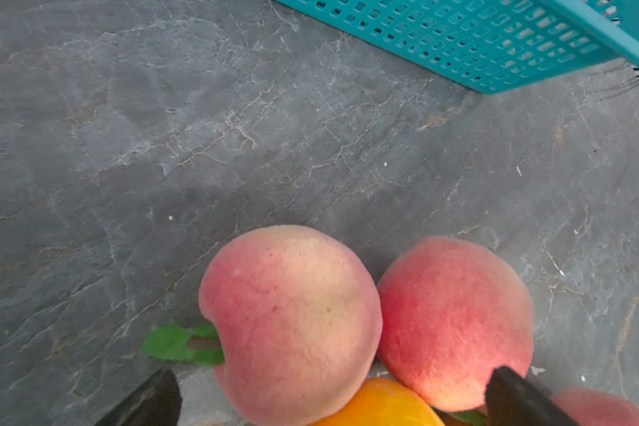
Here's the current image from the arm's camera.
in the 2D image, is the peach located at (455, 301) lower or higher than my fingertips The peach located at (455, 301) is higher in the 2D image.
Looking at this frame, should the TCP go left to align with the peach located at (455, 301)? no
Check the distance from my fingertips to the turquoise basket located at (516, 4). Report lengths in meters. About 0.209 meters from the turquoise basket located at (516, 4).
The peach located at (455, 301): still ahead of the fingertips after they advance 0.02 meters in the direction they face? yes
